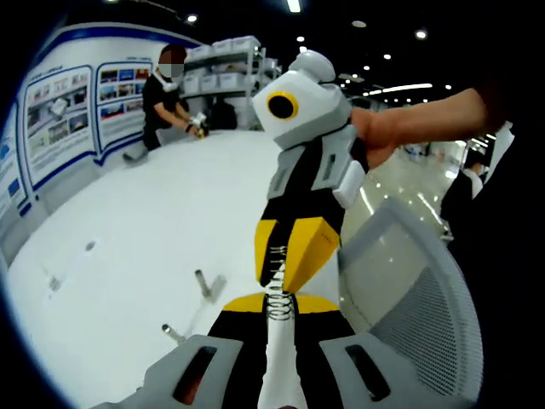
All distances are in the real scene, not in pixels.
* **point-to-point distance the spot at column 206, row 102–the spot at column 193, row 250:** 3184 millimeters
* **which farther the spot at column 243, row 60 or the spot at column 324, row 217:** The spot at column 243, row 60
* **depth of the spot at column 206, row 102:** 2627 millimeters
* **the spot at column 255, row 257 z distance from camera:** 127 millimeters
* **the spot at column 193, row 250 distance from lens:** 338 millimeters
* **range to the spot at column 357, row 293:** 278 millimeters
* **the spot at column 153, row 308 distance from viewpoint:** 214 millimeters
* **direct distance the spot at column 243, row 60–the spot at column 357, row 293:** 2956 millimeters
